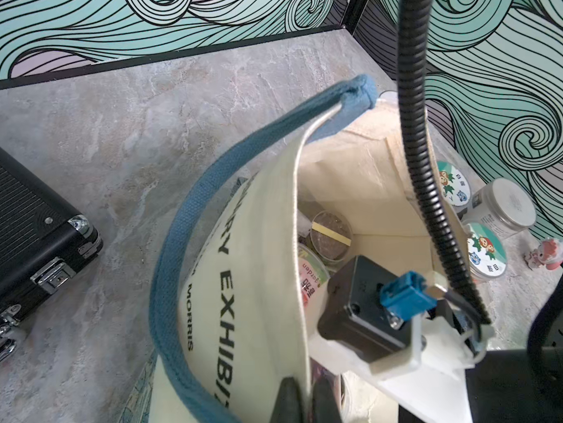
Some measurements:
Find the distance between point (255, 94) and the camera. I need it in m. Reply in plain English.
The estimated depth of point (255, 94) from the camera is 0.521m.
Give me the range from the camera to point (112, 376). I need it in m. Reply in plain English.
The estimated depth of point (112, 376) from the camera is 0.276m.
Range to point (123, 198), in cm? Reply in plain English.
Measured from the camera, point (123, 198) is 36.9cm away.
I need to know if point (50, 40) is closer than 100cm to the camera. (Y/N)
Y.
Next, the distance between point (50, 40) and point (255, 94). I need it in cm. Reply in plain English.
Point (50, 40) and point (255, 94) are 29.3cm apart.
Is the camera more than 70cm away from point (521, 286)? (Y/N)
N.
